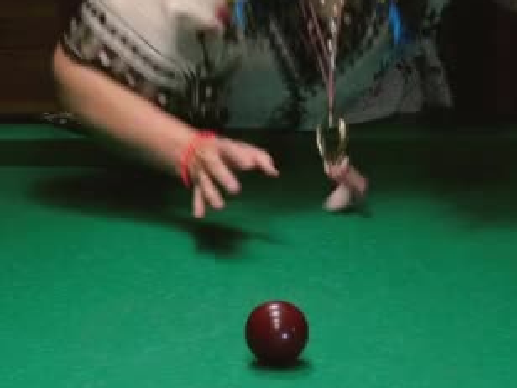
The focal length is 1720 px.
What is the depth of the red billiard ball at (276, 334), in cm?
164.0
